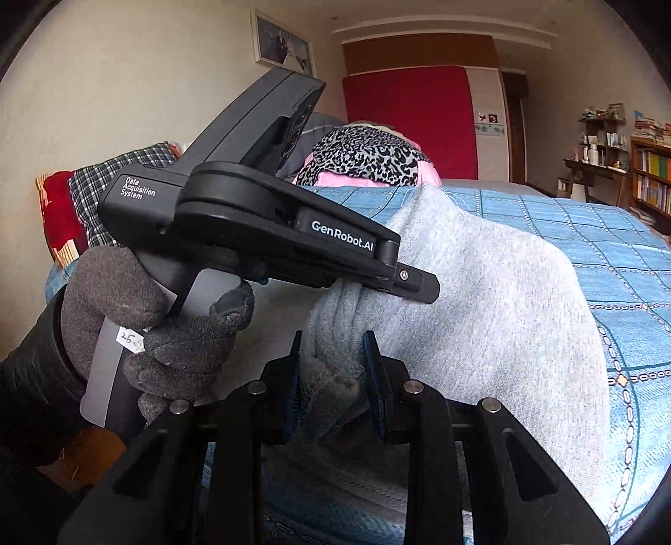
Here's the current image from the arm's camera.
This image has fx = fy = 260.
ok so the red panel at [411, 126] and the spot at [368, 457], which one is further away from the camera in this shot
red panel at [411, 126]
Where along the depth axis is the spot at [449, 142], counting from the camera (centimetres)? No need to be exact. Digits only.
291
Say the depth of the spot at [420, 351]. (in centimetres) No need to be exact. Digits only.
13
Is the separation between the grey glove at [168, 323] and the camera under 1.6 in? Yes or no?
no
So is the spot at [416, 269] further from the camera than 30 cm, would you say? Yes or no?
no
